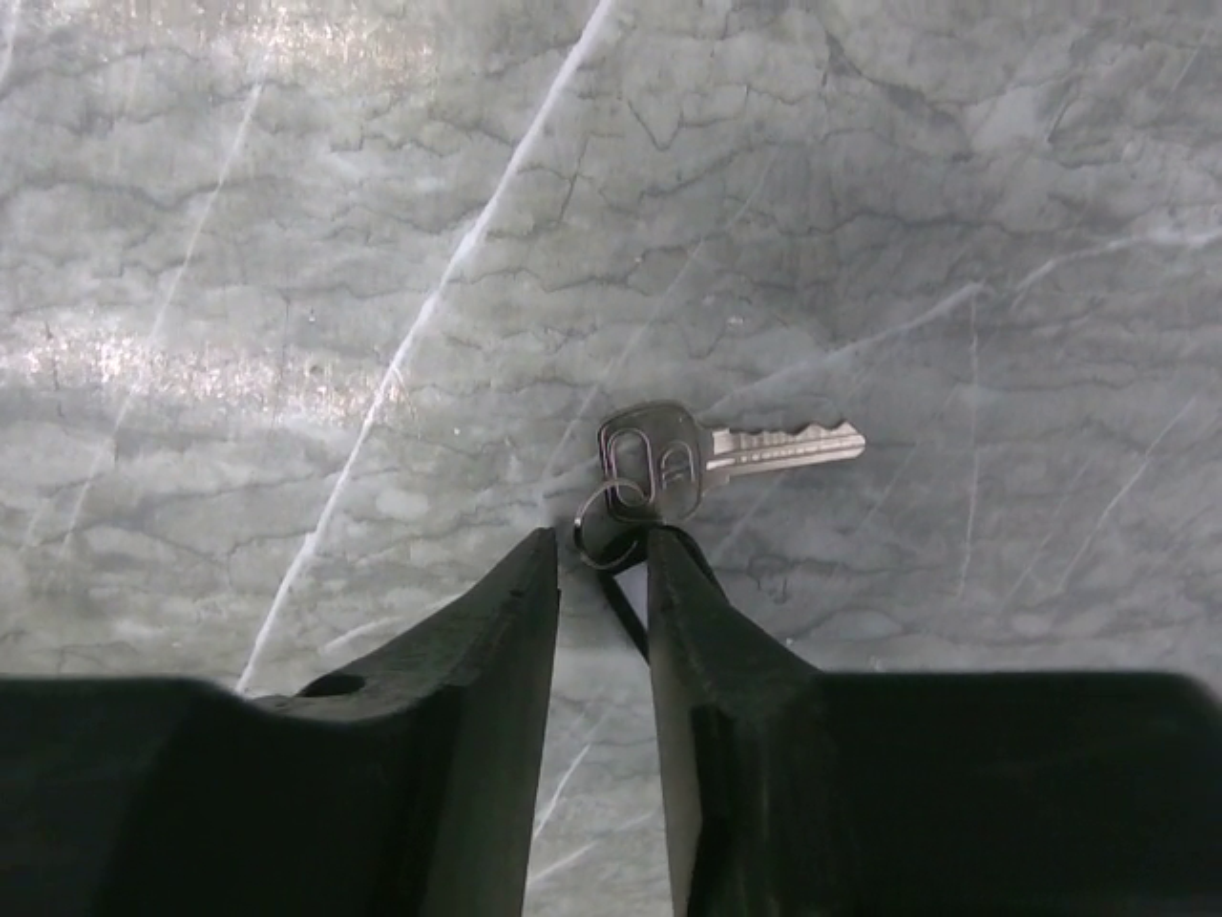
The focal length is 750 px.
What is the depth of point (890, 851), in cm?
2.9
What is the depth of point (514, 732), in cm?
9.8
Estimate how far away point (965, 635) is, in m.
0.17
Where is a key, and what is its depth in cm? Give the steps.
Location: (655, 447)
Opposite edges: (602, 462), (821, 462)
Span in pixels = 821 - 602 = 219 px
Actual span ~ 4.5 cm
Depth = focal length * actual span / span in pixels = 750 * 4.5 / 219 = 15.4 cm
